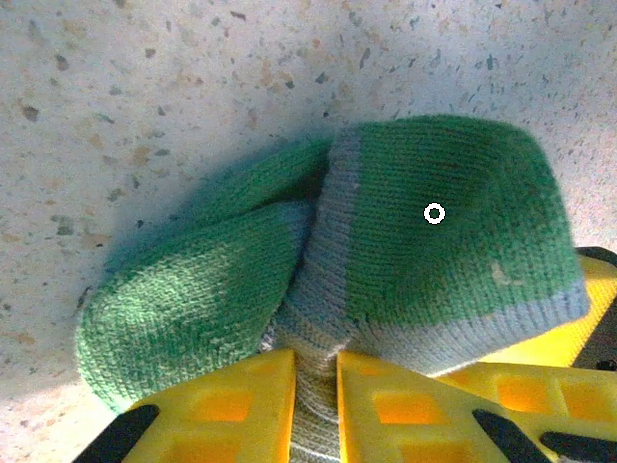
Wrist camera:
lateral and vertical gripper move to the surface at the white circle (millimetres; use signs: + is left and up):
(-23, +42)
